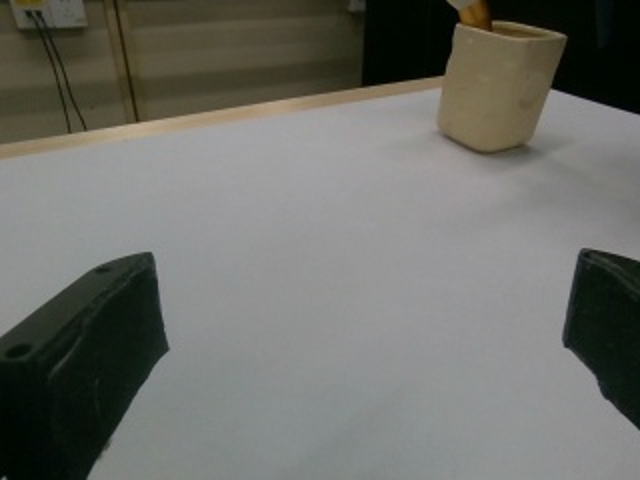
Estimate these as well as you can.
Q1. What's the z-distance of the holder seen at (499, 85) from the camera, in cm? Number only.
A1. 38.7

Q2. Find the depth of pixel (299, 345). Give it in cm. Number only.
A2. 21.8

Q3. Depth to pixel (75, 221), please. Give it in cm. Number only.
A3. 29.4

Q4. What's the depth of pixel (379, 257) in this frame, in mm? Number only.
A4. 282

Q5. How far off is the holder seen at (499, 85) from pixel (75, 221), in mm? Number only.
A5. 364

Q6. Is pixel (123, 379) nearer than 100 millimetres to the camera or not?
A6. Yes.

